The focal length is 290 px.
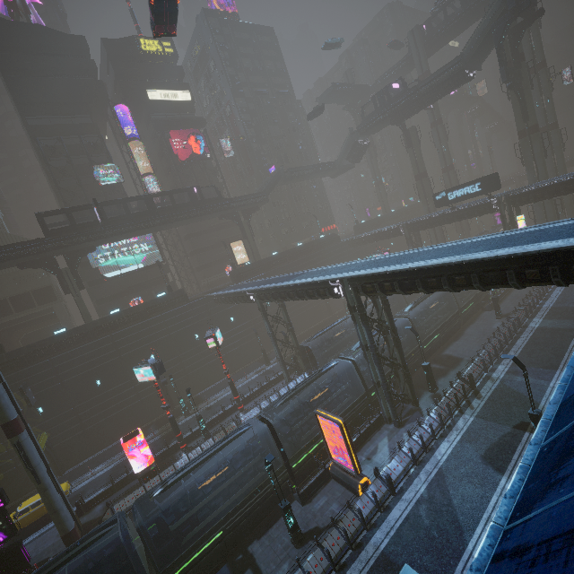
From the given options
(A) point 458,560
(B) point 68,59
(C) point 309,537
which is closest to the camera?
(A) point 458,560

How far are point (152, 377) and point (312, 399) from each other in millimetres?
14173

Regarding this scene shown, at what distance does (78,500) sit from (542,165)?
65.2 m

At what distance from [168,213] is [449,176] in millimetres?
53861

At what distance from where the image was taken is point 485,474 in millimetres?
15492

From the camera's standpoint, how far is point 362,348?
68.2 feet

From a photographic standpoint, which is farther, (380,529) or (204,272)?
(204,272)

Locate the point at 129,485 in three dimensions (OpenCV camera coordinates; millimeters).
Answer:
(-13677, 17261, 24938)

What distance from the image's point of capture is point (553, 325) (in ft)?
87.5

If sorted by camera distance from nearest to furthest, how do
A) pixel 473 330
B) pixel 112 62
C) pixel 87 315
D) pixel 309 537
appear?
pixel 309 537 → pixel 473 330 → pixel 87 315 → pixel 112 62

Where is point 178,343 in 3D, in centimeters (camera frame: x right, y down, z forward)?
(-1463, 753, 3853)

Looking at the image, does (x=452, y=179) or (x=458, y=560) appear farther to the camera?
(x=452, y=179)

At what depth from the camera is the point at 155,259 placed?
155 ft

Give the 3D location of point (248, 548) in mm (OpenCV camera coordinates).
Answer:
(-2124, 14568, 15992)

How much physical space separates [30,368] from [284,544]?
1217 inches

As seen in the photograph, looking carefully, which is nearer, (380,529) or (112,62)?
(380,529)

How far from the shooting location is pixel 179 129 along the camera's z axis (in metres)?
52.5

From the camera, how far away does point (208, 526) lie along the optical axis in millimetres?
16469

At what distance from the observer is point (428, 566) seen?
41.1 feet

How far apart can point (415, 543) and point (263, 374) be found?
86.2ft

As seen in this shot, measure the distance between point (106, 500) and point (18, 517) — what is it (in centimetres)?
644

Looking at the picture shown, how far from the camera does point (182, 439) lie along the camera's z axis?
26609 millimetres

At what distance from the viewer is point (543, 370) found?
21453mm
